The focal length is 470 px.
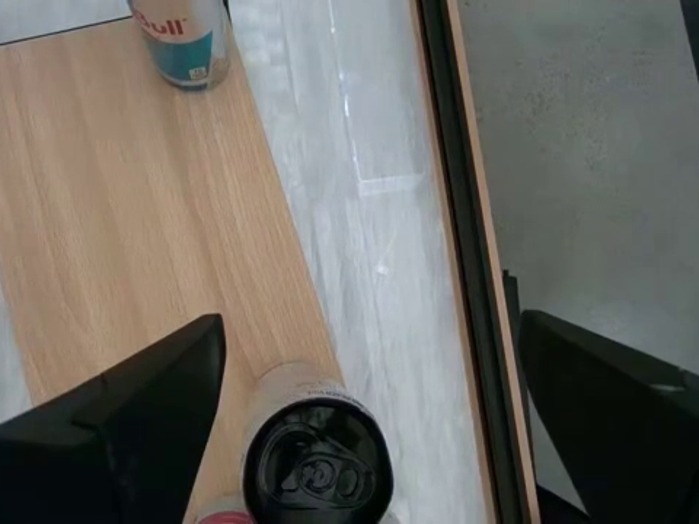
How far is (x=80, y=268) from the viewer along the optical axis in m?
0.304

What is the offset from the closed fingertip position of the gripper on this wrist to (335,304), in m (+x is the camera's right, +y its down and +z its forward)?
(-0.016, 0.015, 0.264)

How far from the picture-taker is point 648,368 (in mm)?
78

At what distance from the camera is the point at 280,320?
322 mm

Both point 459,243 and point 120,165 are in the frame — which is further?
point 459,243

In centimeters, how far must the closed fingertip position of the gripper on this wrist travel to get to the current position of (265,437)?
7.5

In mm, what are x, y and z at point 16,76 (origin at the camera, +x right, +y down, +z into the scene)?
(-229, -128, 310)

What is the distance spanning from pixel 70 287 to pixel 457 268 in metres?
0.288

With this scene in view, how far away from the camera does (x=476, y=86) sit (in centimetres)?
134.8

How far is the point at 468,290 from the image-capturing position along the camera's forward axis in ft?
1.267

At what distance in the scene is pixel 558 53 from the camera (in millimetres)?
1401

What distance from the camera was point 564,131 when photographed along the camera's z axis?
54.35 inches

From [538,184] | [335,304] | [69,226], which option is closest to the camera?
[69,226]

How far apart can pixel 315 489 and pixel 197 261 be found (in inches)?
7.79

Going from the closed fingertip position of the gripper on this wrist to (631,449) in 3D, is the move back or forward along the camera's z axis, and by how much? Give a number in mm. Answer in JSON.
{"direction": "back", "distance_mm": 34}

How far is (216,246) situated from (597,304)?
128.9 cm

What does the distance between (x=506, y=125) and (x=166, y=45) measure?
124.1 centimetres

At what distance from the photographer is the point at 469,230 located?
391 mm

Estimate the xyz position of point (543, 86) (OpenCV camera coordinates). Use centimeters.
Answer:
(55.5, -50.3, 138.3)

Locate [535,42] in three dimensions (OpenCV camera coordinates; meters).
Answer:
(0.534, -0.633, 1.391)

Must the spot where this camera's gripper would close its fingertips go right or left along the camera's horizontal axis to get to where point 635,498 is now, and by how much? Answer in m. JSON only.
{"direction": "right", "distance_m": 0.040}

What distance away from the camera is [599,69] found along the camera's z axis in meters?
1.421

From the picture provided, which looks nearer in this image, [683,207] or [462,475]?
[462,475]

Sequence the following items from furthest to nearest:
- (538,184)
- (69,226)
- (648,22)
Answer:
(648,22)
(538,184)
(69,226)

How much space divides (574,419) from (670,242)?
62.39 inches

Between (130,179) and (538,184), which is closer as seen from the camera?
(130,179)

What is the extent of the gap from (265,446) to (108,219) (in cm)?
22.1
